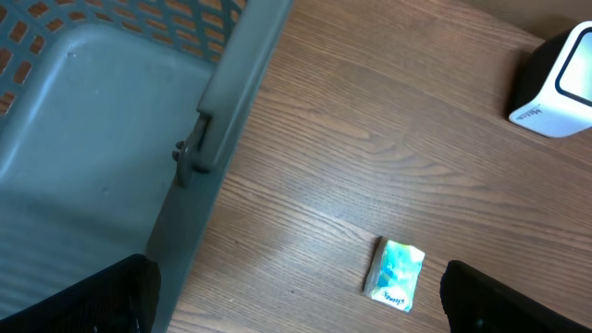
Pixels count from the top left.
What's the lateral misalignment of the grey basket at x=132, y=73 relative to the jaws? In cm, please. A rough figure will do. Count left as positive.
21
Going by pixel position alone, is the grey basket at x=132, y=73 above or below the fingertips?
above
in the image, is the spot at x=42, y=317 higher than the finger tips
no
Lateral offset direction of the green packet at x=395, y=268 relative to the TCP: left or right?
right
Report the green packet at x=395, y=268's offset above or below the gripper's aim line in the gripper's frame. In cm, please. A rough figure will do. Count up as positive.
-19
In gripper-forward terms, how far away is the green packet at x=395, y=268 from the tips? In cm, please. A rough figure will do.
19
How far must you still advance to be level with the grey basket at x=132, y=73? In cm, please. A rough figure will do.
32
